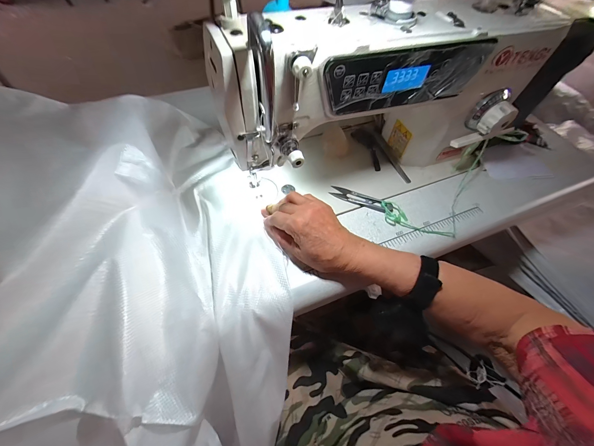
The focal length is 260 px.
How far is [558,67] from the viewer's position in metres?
0.382

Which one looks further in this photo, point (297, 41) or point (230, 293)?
point (230, 293)

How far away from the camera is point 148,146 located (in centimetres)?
35.4

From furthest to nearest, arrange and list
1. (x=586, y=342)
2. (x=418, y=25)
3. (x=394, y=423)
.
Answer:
(x=394, y=423)
(x=418, y=25)
(x=586, y=342)

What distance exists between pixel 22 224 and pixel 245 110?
0.831 feet

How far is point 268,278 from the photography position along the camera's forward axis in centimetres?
33.9

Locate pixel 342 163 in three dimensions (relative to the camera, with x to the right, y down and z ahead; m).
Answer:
(0.080, -0.106, 0.462)

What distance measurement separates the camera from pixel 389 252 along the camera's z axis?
327 mm

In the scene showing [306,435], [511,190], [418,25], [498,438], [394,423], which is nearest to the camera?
[498,438]

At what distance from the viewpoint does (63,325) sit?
0.815 ft

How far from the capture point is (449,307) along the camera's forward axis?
299 millimetres

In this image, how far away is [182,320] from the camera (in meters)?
0.296

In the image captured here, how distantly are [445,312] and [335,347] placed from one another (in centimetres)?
22.8

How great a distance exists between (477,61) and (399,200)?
19.3 cm

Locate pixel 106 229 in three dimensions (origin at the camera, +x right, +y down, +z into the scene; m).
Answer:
(-0.217, 0.007, 0.298)

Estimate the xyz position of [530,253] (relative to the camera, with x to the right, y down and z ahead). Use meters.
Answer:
(0.470, 0.061, 0.525)

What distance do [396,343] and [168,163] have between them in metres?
0.487

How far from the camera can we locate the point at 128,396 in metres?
0.233

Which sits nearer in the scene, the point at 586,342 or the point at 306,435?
the point at 586,342

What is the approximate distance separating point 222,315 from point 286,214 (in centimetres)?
14.4

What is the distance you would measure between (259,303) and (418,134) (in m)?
0.338

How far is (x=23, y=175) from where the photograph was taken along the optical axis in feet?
0.956

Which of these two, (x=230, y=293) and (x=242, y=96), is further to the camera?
(x=230, y=293)
